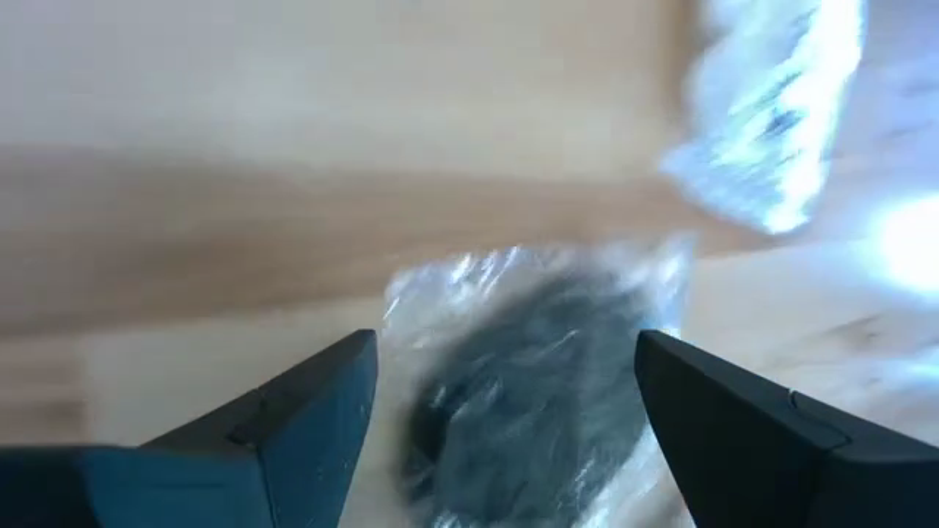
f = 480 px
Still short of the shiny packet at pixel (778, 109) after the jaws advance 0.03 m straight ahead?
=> yes
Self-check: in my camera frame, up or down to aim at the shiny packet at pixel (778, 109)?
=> up
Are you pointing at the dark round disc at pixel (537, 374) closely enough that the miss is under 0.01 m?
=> no
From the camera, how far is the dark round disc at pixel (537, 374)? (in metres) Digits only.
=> 0.144
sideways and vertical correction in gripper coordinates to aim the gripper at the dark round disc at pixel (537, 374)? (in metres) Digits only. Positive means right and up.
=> (0.009, -0.024)
